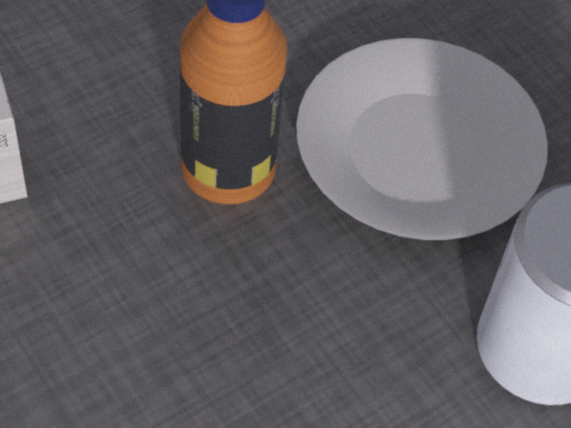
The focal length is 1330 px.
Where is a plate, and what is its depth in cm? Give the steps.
Position in the image: (422, 139)
Opposite edges: (301, 104), (543, 173)
Apparent size = √((543 − 301)² + (173 − 104)²) = 252 px
Physical size ≈ 14.8 cm
Distance from the camera = focal length × physical size / apparent size = 1330 × 14.8 / 252 = 78.1 cm
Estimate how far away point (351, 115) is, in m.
0.81
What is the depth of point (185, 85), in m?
0.71
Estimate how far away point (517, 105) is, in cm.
81.0
